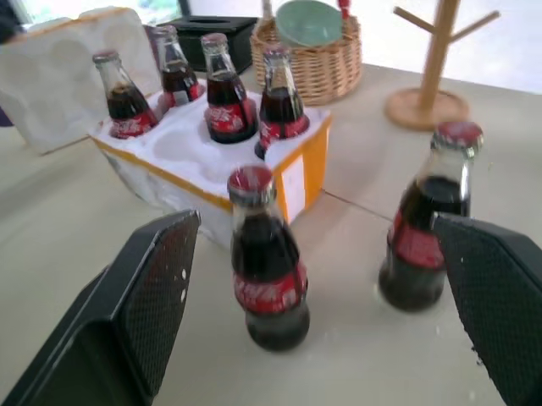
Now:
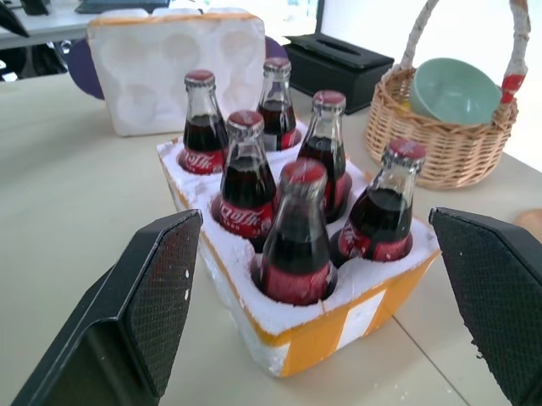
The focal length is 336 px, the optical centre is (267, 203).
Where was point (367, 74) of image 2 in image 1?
[240, 35]
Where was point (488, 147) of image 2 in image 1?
[348, 56]
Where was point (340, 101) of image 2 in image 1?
[221, 38]
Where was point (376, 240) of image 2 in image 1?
[283, 124]
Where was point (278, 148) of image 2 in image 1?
[190, 100]
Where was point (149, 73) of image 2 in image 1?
[47, 85]
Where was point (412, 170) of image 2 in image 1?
[285, 61]
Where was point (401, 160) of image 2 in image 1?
[275, 54]
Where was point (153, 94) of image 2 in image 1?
[58, 104]
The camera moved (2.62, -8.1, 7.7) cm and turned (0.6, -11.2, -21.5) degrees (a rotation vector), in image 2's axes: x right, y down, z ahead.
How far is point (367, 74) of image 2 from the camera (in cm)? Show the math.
Same point in image 1: (240, 35)
Lens distortion: small
With the camera's turn undone = (240, 35) rotated by (-0.6, 11.2, 21.5) degrees = (368, 50)
Disparity in y = 50 - 74 = -24 px
Pixels from centre = 50 - 203 = -153 px
Depth = (focal length * move down - pixels from centre * move ahead) / disparity = (336 * (-8.1) - (-153) * 7.7) / (-24) = (-2721.6 - (-1178.1)) / (-24) = -1543.5 / (-24) = 64.3 cm
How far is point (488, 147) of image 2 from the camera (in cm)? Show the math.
Same point in image 1: (348, 56)
Lens distortion: small
With the camera's turn undone = (348, 56) rotated by (-0.6, 11.2, 21.5) degrees = (473, 104)
Disparity in y = 104 - 147 = -43 px
Pixels from centre = 104 - 203 = -99 px
Depth = (focal length * move down - pixels from centre * move ahead) / disparity = (336 * (-8.1) - (-99) * 7.7) / (-43) = (-2721.6 - (-762.3)) / (-43) = -1959.3 / (-43) = 45.6 cm
